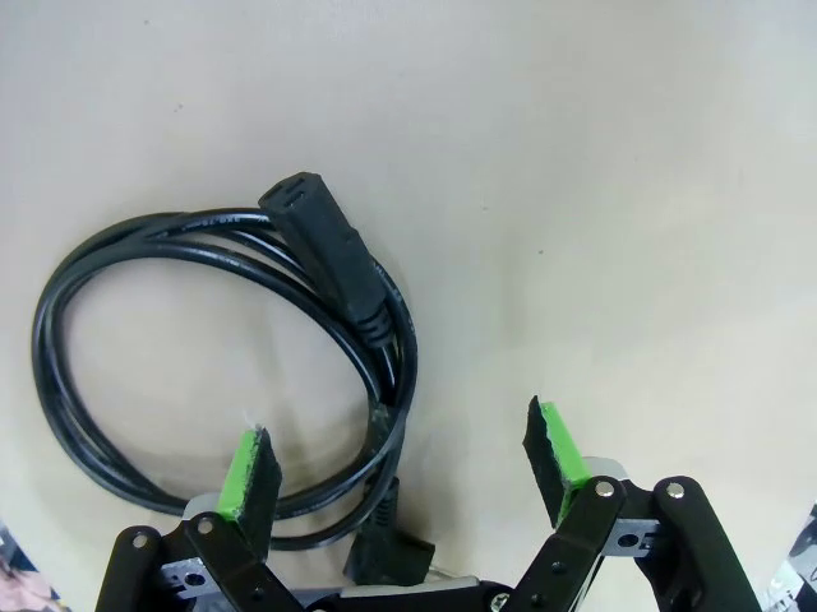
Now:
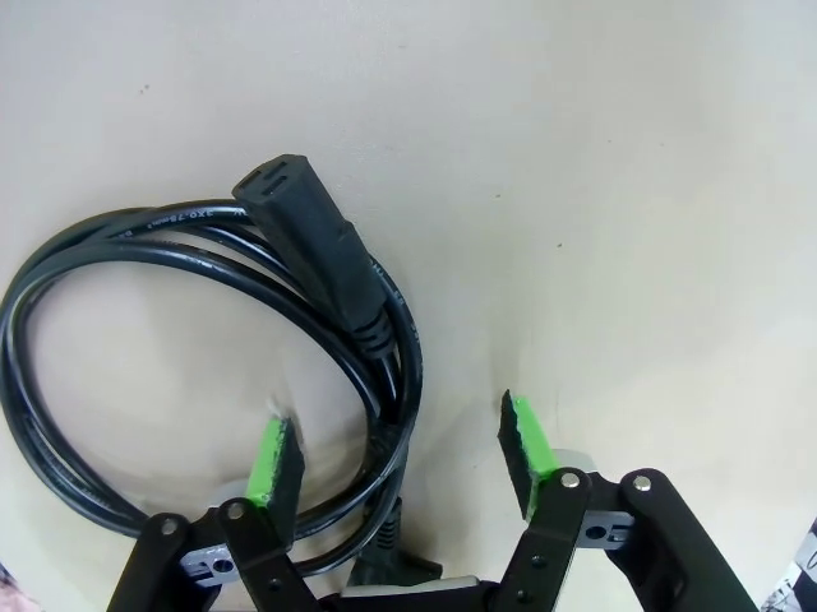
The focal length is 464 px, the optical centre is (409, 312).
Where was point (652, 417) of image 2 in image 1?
[632, 411]
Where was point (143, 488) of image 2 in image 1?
[160, 466]
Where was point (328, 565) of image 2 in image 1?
[330, 538]
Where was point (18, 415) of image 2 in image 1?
[50, 394]
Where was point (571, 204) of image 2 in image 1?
[552, 215]
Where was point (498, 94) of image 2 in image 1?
[487, 119]
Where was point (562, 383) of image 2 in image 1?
[545, 375]
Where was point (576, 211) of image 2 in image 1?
[556, 221]
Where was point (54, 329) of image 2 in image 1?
[89, 317]
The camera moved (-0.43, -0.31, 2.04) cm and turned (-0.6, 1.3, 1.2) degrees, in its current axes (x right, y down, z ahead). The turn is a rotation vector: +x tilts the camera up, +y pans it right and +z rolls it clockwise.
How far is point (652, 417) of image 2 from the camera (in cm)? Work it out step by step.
In image 1: (632, 411)
Lens distortion: too large to triangulate
Estimated depth ≈ 17.0 cm
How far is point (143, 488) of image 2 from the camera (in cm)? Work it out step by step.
In image 1: (160, 466)
Lens distortion: too large to triangulate
Estimated depth ≈ 16.1 cm
